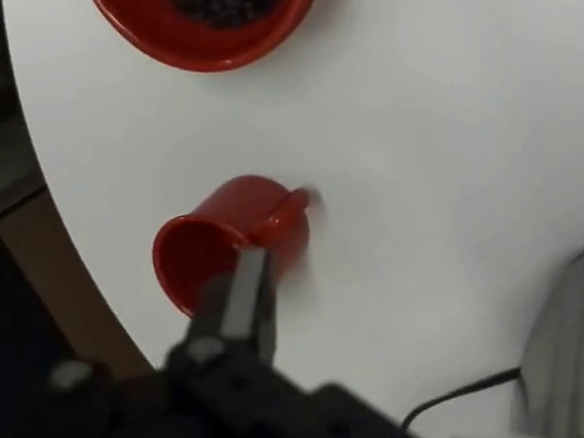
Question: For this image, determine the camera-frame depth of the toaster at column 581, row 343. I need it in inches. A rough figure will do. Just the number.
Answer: 15

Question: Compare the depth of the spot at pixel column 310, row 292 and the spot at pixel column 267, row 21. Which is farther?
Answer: spot at pixel column 310, row 292

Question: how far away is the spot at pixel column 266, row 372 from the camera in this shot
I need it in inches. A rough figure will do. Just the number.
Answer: 4

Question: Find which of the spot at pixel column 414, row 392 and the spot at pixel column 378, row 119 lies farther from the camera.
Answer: spot at pixel column 414, row 392

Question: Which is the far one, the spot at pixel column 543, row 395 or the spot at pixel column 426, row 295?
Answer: spot at pixel column 426, row 295

